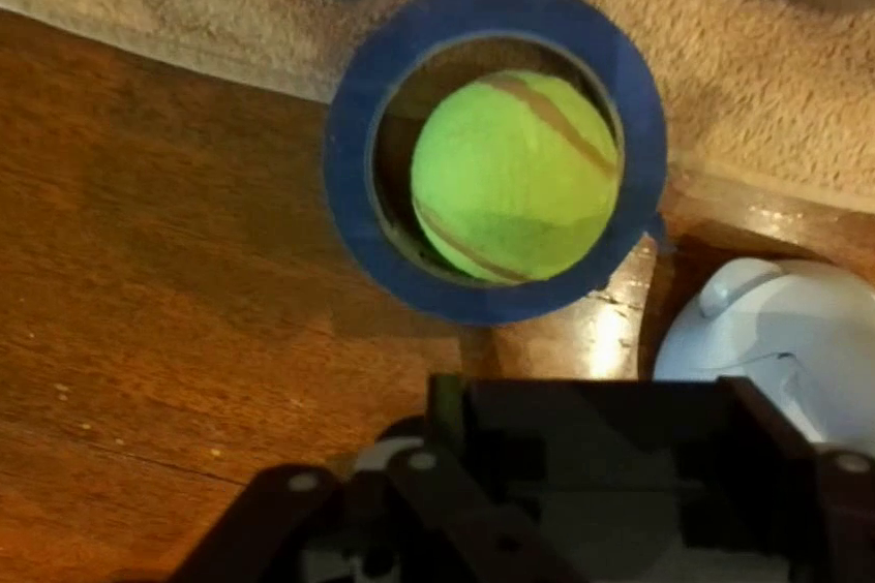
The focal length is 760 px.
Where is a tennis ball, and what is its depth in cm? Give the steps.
Pixel: (516, 155)
Edges: (491, 281), (537, 74)
Span in pixels = sqrt((537 - 491)**2 + (281 - 74)**2) = 212 px
Actual span ~ 6.1 cm
Distance = focal length * actual span / span in pixels = 760 * 6.1 / 212 = 21.9 cm
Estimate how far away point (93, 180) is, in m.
0.261
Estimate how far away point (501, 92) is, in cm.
21.5
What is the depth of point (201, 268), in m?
0.273
